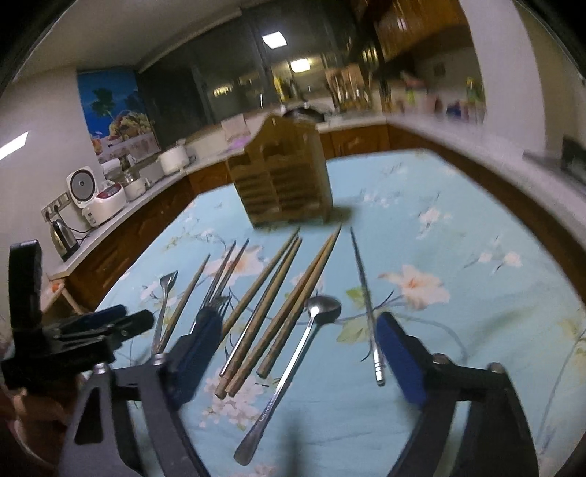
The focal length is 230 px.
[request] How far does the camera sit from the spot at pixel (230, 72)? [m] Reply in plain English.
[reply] Depth: 1.426 meters.
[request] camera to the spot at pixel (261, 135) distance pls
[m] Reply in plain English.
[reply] 0.337 meters.
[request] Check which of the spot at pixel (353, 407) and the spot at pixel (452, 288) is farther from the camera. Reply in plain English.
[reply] My answer is the spot at pixel (452, 288).
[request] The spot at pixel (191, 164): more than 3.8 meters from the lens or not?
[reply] no
